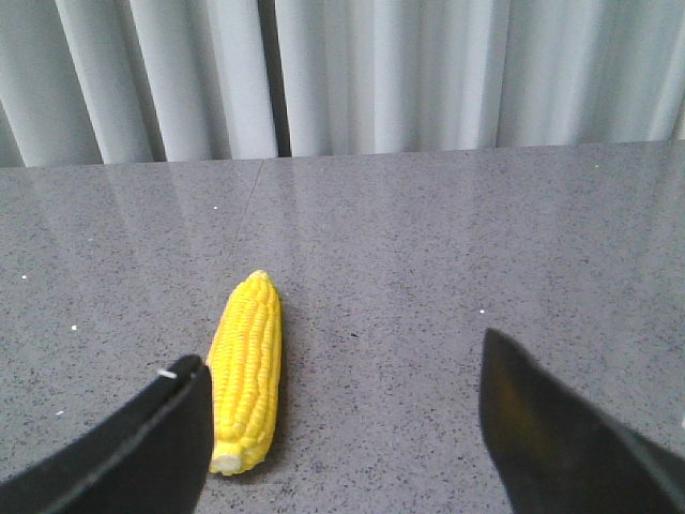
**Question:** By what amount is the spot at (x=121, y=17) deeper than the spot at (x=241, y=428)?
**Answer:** Something like 14.4 inches.

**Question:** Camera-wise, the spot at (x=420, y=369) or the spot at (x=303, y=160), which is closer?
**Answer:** Looks like the spot at (x=420, y=369).

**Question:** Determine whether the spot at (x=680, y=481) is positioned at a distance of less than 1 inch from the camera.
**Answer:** no

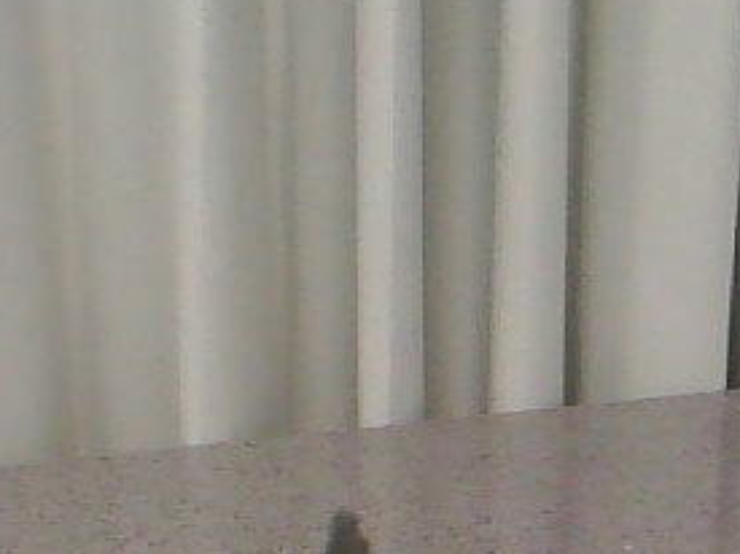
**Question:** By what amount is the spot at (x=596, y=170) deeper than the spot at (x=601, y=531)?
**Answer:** Something like 7.6 inches.

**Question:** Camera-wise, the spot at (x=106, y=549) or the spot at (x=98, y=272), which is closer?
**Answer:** Looks like the spot at (x=106, y=549).

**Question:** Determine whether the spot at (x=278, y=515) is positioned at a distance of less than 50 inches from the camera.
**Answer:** yes

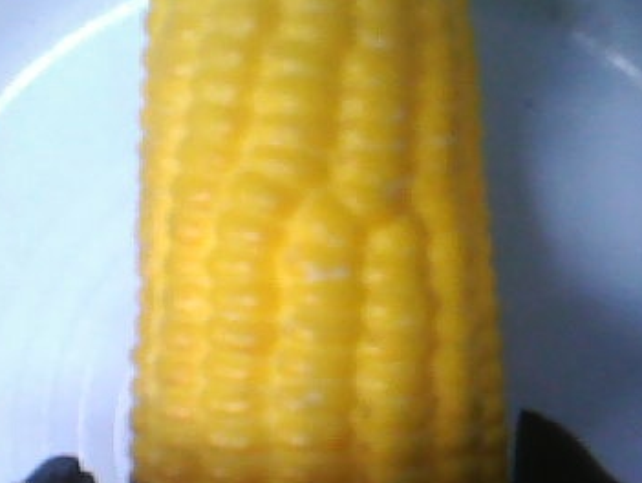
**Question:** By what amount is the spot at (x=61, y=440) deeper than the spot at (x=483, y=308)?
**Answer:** Something like 2.1 inches.

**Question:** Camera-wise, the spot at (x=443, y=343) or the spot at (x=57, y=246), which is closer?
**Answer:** Looks like the spot at (x=443, y=343).

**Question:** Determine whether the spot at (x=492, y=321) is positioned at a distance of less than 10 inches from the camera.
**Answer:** yes

